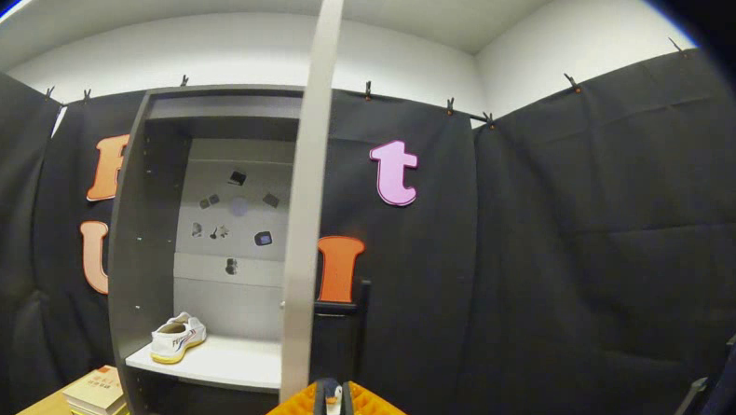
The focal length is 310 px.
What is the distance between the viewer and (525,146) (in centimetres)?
109.4

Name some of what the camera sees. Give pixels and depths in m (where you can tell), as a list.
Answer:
- dark stand [344, 339]
- yellowish sole [169, 359]: 0.404 m
- grey shoe cabinet [146, 284]: 0.515 m
- white shelf [228, 366]: 0.465 m

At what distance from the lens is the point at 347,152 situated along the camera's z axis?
3.659ft

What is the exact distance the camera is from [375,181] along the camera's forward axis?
3.634 feet

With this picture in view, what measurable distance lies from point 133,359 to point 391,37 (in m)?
1.896

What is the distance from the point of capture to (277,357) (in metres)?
0.551

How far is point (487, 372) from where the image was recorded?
911 mm

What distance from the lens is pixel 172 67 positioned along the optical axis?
1.070 metres

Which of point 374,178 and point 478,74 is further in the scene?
point 478,74

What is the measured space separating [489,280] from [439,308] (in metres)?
0.229

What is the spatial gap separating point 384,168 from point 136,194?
834 mm

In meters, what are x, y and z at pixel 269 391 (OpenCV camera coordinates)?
(-0.250, 0.545, 0.630)

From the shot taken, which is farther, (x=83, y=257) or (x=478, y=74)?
(x=478, y=74)

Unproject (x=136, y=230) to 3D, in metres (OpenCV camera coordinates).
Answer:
(-0.457, 0.032, 0.482)

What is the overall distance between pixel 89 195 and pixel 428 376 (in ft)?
4.897

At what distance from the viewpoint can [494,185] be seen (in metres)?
1.160

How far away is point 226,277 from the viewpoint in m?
0.696
